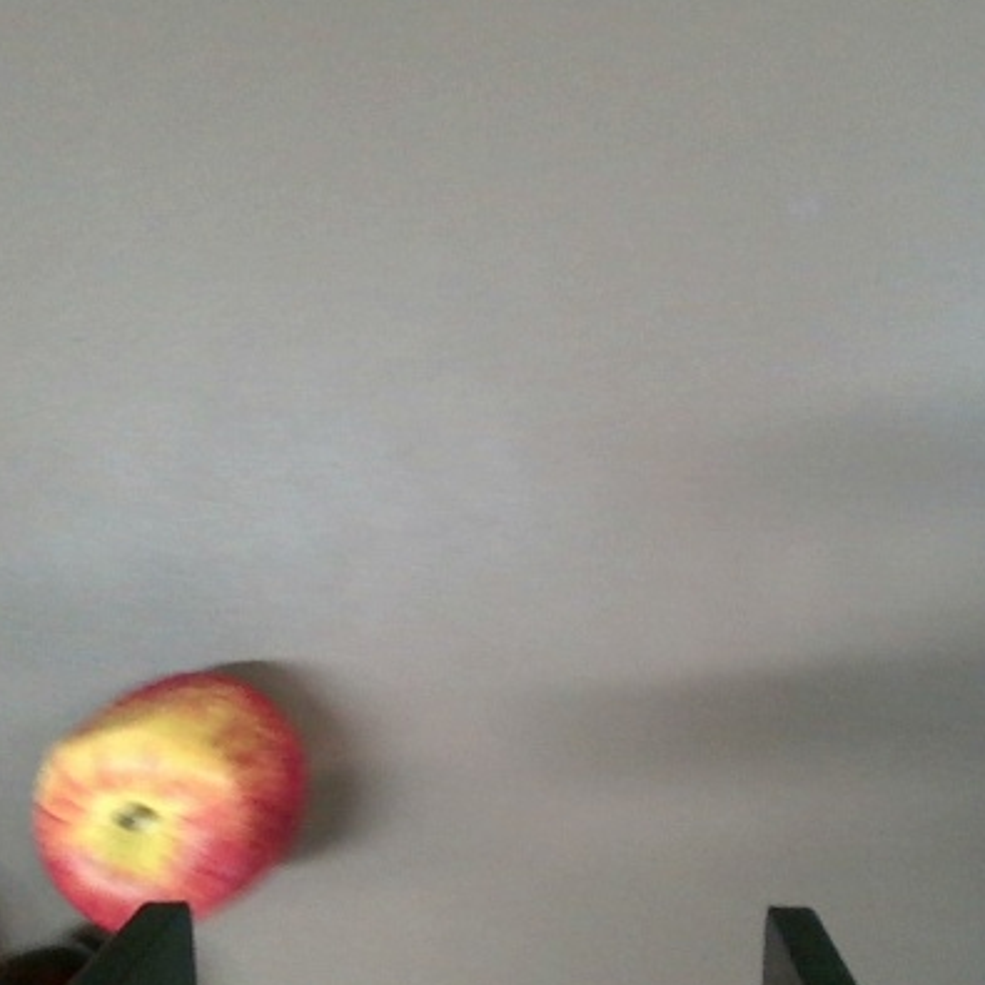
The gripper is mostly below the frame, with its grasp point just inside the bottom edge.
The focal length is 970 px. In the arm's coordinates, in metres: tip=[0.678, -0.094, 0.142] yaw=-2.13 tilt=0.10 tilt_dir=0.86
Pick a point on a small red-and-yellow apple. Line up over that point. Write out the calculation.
Small red-and-yellow apple: at (173, 796)
Where the gripper would land: (555, 751)
Gap right in the image ~ -0.098 m
Gap up in the image ~ 0.002 m
Image right, in the arm's axes = (cos(yaw), sin(yaw)) = (cos(-2.13), sin(-2.13)) = (-0.531, -0.848)
Image up, in the arm's axes = (-sin(yaw), cos(yaw)) = (0.848, -0.531)
Move = gap right * image right + gap up * image up = -0.098 * (-0.531, -0.848) + 0.002 * (0.848, -0.531) = (0.054, 0.082) m
Goal = tip + move = (0.678, -0.094) + (0.054, 0.082) = (0.732, -0.012) m
Distance to move = sqrt(0.054**2 + 0.082**2) = 0.098 m
Lined up to begin with (within 0.02 m)? 0.098 >= 0.02, so no
